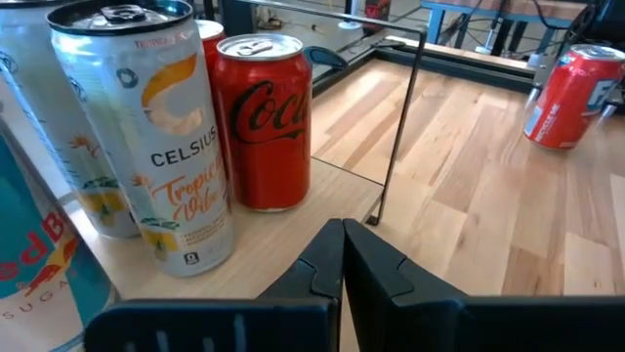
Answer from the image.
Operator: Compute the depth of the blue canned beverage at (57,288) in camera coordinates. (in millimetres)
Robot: The camera is 142 millimetres from the blue canned beverage at (57,288).
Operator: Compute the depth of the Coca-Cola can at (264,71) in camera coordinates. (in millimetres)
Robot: The camera is 185 millimetres from the Coca-Cola can at (264,71).
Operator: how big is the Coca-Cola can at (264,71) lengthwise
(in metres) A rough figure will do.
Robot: It's about 0.13 metres long.
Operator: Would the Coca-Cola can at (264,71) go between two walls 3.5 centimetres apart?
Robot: No.
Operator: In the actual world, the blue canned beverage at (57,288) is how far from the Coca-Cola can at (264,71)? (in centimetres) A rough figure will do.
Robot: I'd say 15 centimetres.
